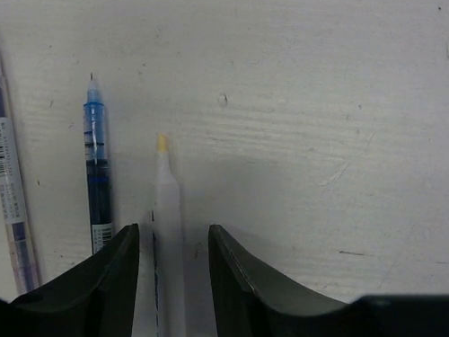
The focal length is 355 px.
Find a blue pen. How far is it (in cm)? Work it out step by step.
Location: (95, 165)
Endpoints: (85, 164), (108, 162)
Apparent size = √((108 - 85)² + (164 - 162)²) = 23 px
Actual size ≈ 1.0 cm
Depth = focal length · actual size / apparent size = 355 · 1.0 / 23 = 15.4 cm
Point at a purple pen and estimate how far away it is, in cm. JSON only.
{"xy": [3, 156], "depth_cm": 16.0}
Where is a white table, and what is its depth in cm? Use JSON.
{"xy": [312, 66], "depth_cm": 14.6}
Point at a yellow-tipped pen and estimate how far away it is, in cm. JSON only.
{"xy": [167, 192], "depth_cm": 15.6}
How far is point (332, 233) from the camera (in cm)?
14.6
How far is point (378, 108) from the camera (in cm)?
14.2
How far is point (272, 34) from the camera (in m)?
0.148
